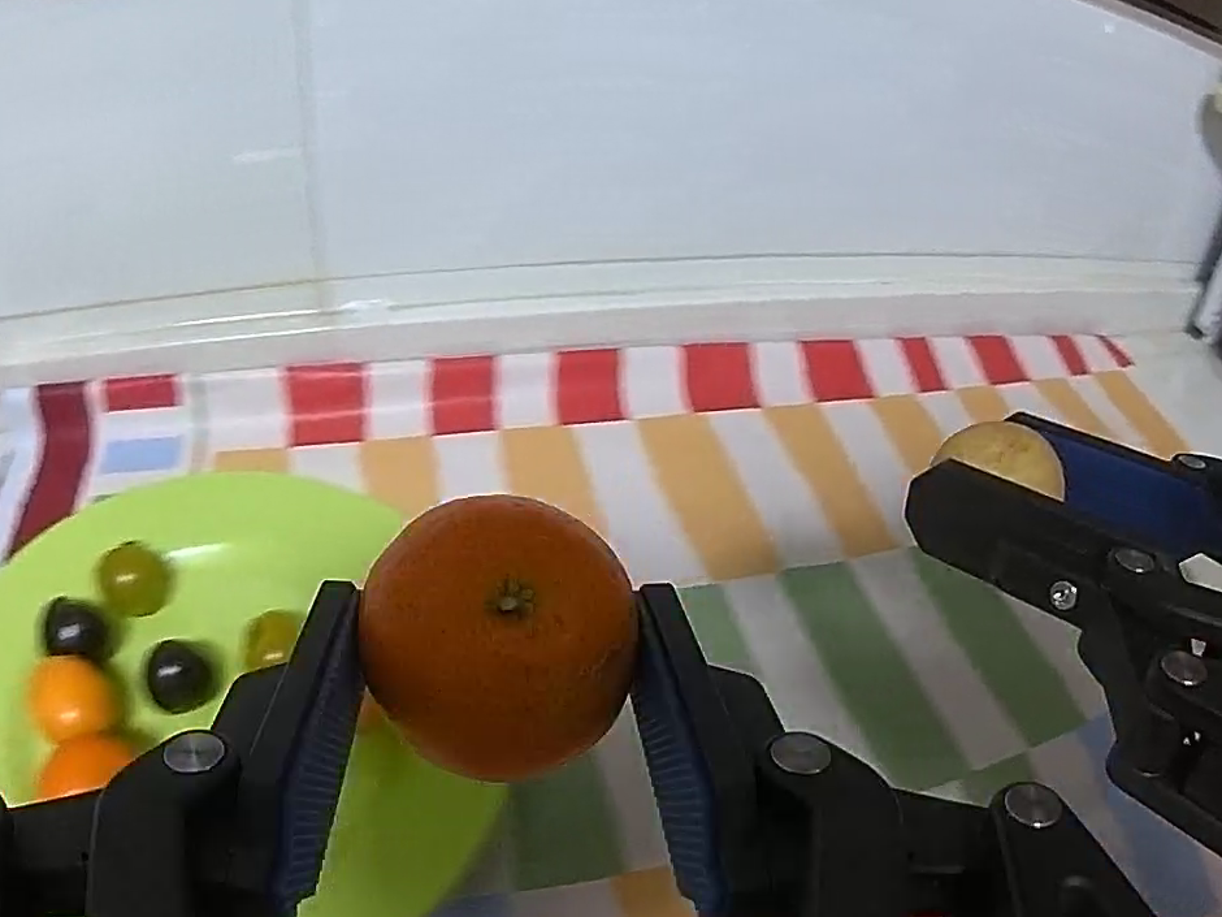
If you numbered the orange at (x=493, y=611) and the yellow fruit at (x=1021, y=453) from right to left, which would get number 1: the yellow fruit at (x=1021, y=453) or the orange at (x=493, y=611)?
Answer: the yellow fruit
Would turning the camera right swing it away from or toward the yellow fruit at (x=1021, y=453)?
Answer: toward
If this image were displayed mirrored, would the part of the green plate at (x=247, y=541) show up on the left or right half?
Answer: right
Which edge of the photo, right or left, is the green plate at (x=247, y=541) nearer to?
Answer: left
